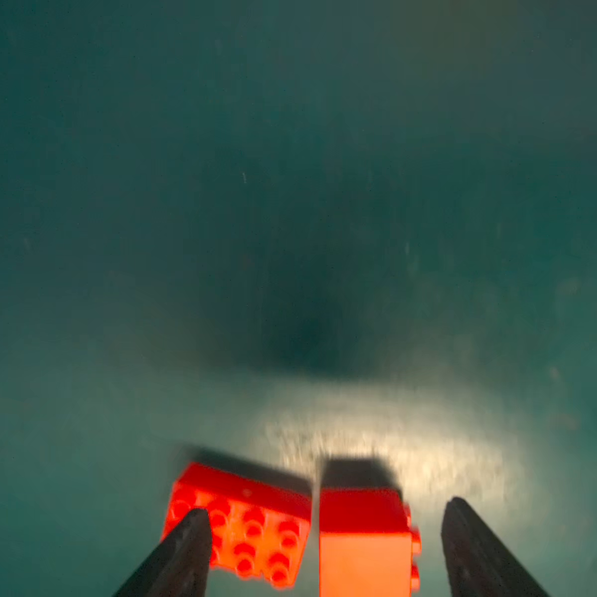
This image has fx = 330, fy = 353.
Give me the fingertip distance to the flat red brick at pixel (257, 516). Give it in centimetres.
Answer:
Roughly 7.0 centimetres.
